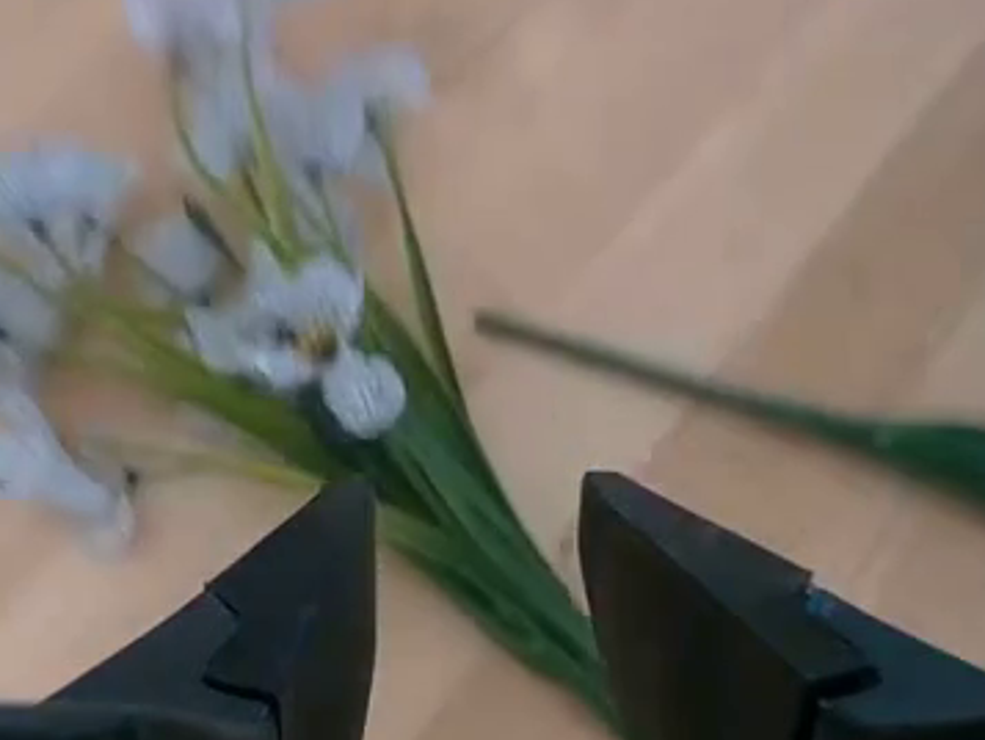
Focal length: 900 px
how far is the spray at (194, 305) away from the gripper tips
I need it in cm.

approximately 13.3 cm

